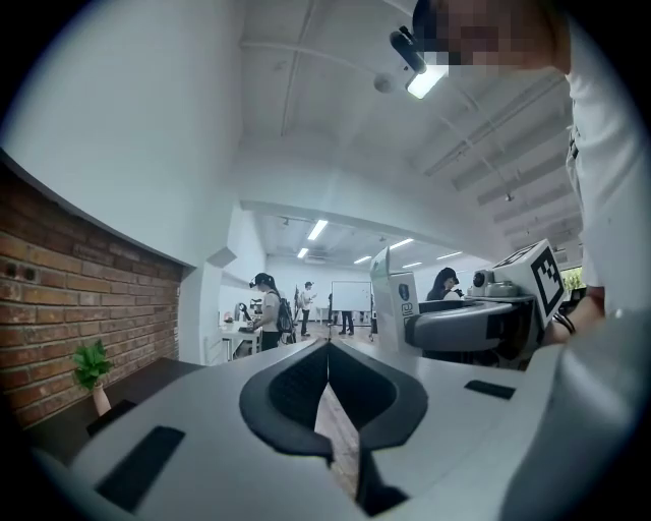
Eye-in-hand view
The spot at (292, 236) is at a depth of 435.4 centimetres.
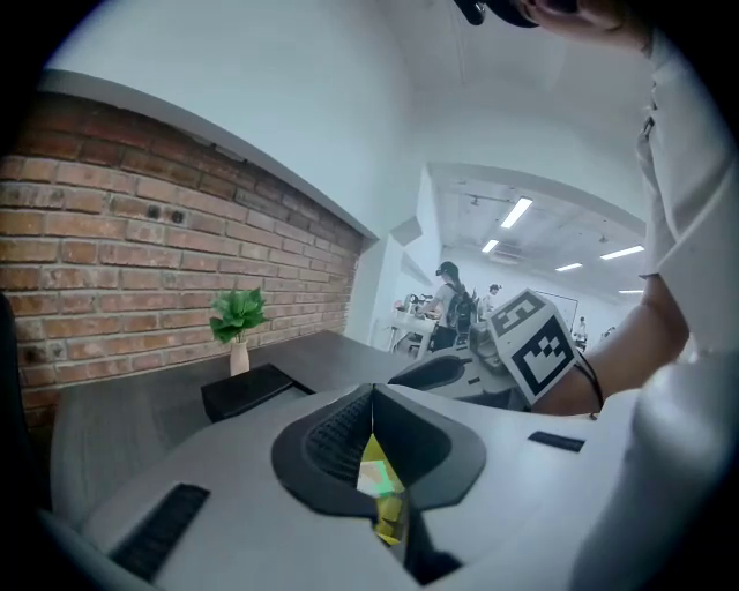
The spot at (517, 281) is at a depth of 372.1 centimetres.
